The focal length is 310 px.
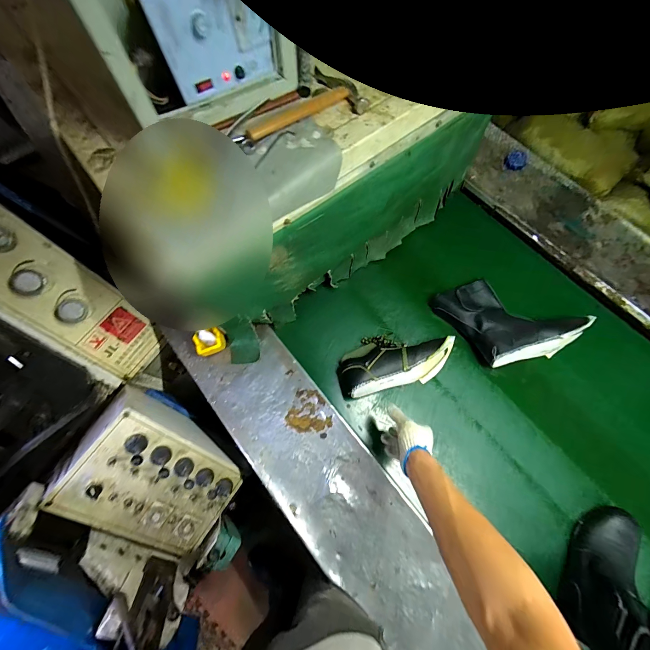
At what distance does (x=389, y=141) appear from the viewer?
1.999ft

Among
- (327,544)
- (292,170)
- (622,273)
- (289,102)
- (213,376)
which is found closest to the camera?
(292,170)

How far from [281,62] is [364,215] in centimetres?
32.9

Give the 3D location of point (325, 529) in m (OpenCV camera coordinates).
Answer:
(0.001, 0.441, 0.658)

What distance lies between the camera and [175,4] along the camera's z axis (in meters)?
0.44

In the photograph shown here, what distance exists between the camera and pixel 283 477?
69.6 cm

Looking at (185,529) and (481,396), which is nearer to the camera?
(185,529)

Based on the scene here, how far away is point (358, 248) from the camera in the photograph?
2.711ft

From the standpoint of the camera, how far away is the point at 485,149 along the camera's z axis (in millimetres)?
1004

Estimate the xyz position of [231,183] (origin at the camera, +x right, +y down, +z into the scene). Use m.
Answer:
(-0.162, -0.246, 0.529)

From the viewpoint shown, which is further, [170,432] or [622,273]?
[622,273]

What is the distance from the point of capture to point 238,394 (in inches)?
29.69

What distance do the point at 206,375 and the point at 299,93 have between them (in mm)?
652

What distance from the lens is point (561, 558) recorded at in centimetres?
66.8

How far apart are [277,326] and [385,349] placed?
31.0 centimetres

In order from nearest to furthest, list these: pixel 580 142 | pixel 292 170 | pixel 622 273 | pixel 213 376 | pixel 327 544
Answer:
pixel 292 170, pixel 327 544, pixel 213 376, pixel 622 273, pixel 580 142

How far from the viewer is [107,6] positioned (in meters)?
0.47

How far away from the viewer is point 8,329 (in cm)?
66.7

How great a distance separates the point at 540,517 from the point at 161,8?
3.895ft

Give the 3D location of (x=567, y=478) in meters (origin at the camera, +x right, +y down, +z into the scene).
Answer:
(0.565, 0.359, 0.712)

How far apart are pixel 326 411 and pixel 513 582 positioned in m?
0.45

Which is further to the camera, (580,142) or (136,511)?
(580,142)
